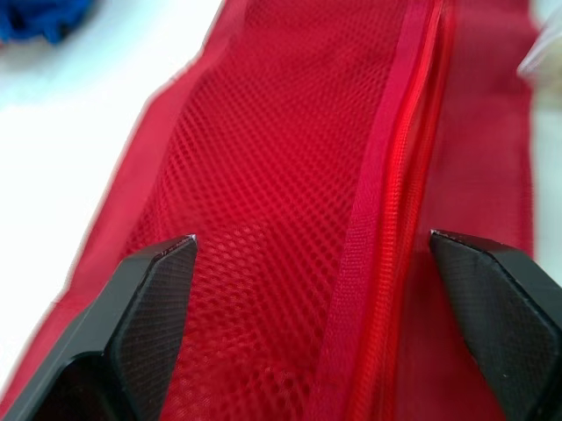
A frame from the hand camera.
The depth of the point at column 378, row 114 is 119 mm.
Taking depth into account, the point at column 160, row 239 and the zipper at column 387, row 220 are 81 mm apart.
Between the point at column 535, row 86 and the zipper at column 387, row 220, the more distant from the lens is the point at column 535, row 86.
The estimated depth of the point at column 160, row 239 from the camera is 126 mm.
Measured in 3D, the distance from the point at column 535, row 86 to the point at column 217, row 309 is 134 mm.
